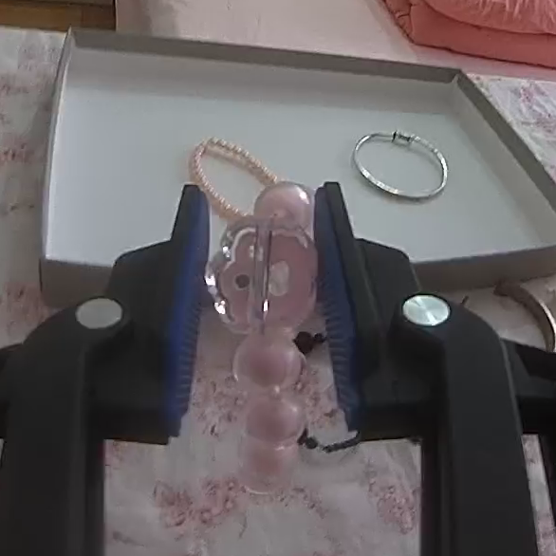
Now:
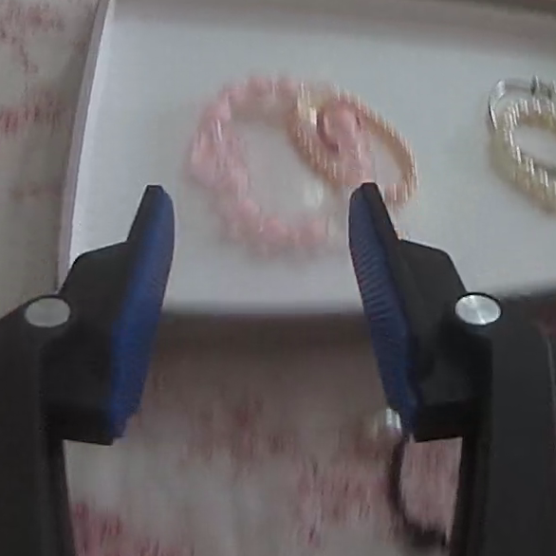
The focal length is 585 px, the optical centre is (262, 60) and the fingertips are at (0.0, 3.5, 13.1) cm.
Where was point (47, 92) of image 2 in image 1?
[19, 139]
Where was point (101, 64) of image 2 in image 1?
[60, 121]
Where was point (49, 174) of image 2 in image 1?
[24, 195]
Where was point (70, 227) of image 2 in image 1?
[46, 237]
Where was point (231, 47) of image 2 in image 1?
[164, 108]
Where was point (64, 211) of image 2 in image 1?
[42, 224]
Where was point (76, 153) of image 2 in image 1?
[47, 185]
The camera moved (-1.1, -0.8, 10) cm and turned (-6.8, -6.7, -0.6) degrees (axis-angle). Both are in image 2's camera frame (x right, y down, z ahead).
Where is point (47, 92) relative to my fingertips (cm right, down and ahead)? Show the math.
Match in image 1: (19, 139)
Lens distortion: too large to triangulate
Depth: about 25.4 cm
Right of the camera: about -9.8 cm
Down from the camera: about 1.5 cm
Offset = (right, down, depth) - fingertips = (-9.8, 1.5, 25.4) - (0.0, 3.5, 13.1) = (-9.8, -2.0, 12.3) cm
Is that point where the fingertips would close? no
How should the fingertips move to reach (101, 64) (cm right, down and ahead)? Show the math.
Match in image 1: (60, 121)
Lens distortion: too large to triangulate
Depth: about 25.5 cm
Right of the camera: about -7.2 cm
Down from the camera: about 0.2 cm
Offset = (right, down, depth) - fingertips = (-7.2, 0.2, 25.5) - (0.0, 3.5, 13.1) = (-7.2, -3.3, 12.4) cm
Is that point where the fingertips would close? no
